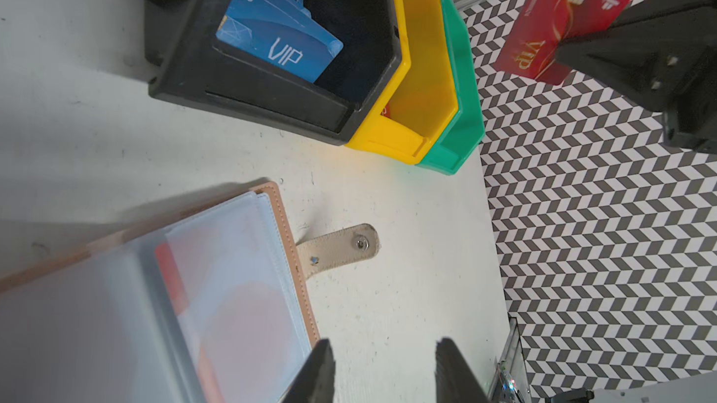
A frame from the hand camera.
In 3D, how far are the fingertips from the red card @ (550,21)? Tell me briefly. The gap from the gripper tips to the red card @ (550,21) is around 0.22 m.
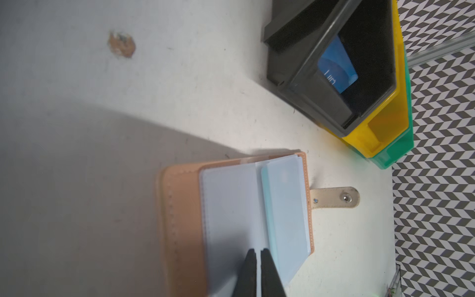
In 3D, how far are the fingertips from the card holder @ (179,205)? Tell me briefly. The gap from the gripper tips to the card holder @ (179,205) is around 0.05 m.
